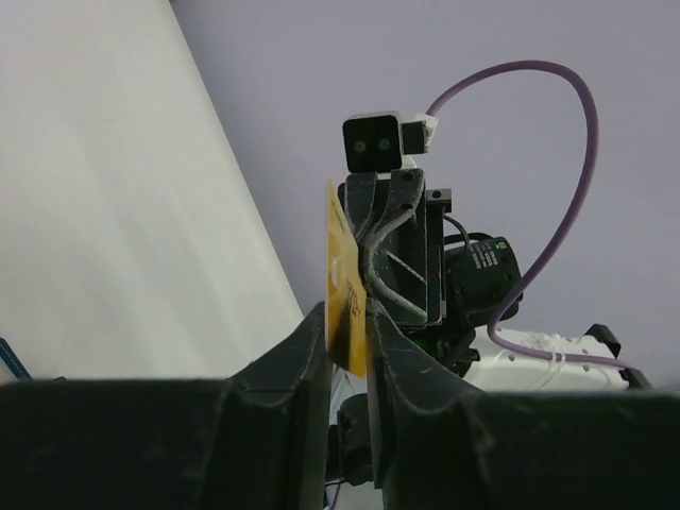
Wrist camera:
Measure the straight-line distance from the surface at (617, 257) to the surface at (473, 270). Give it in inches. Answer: 21.5 inches.
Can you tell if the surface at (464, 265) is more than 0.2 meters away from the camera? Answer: Yes.
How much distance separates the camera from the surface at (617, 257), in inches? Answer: 28.3 inches.
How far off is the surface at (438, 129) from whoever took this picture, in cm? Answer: 71.5 centimeters.
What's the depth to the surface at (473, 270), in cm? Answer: 32.2 centimeters.
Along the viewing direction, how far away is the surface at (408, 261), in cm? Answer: 25.2 centimeters.
